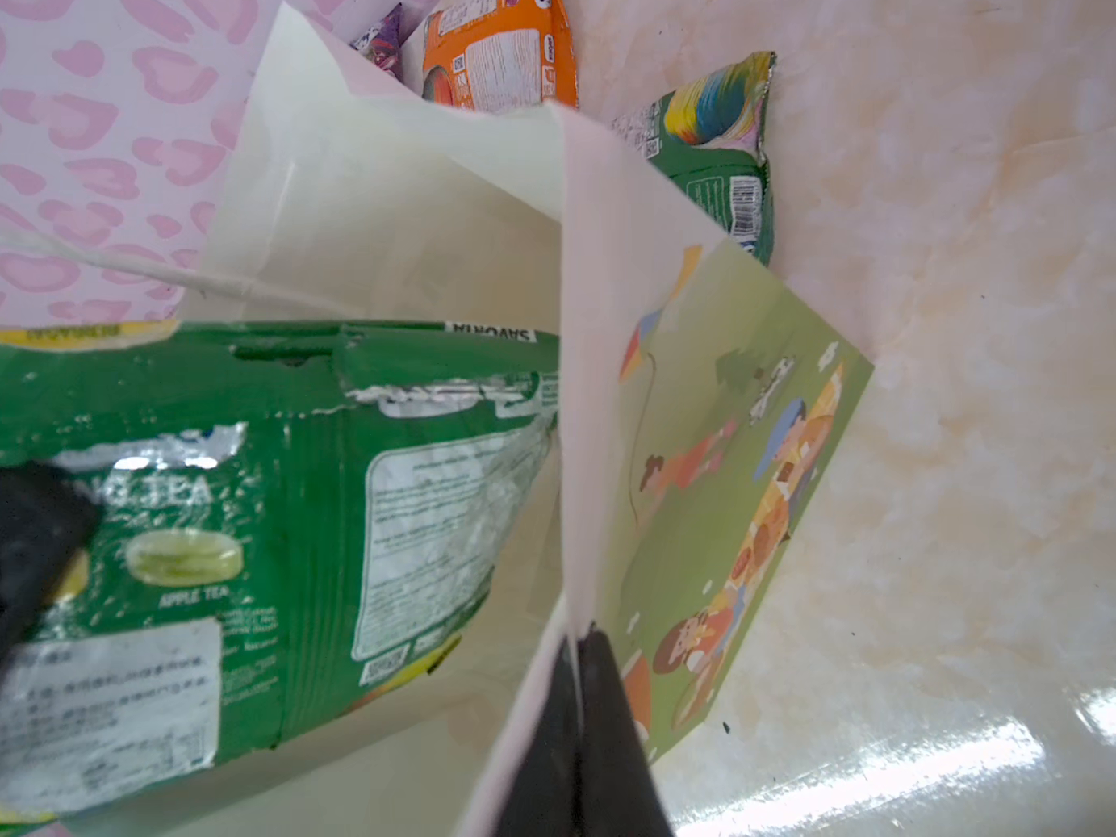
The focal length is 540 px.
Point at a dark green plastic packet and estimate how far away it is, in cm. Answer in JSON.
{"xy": [304, 465], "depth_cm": 10.1}
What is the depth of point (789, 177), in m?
0.327
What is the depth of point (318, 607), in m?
0.107
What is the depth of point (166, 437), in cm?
9.1
